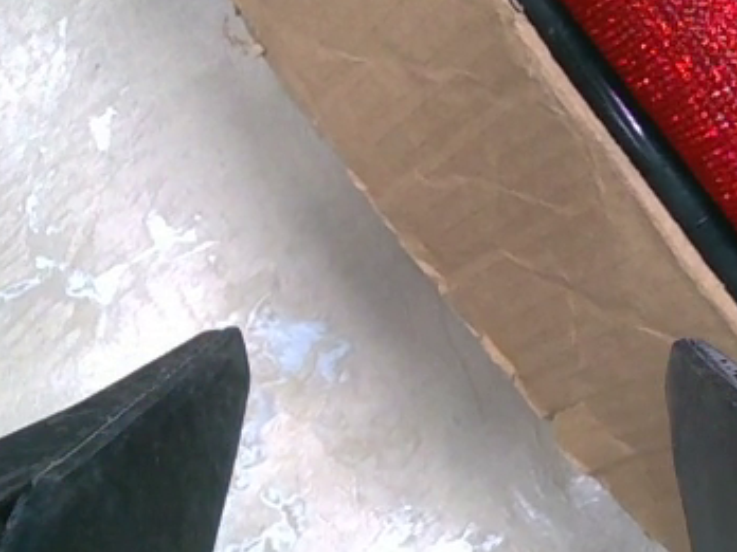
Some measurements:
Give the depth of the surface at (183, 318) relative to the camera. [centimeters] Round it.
30
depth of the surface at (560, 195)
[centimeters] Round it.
18
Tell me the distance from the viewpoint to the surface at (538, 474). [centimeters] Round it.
31
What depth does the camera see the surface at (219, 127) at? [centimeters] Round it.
30
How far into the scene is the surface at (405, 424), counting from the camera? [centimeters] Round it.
30
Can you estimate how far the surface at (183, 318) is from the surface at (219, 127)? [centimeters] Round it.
6
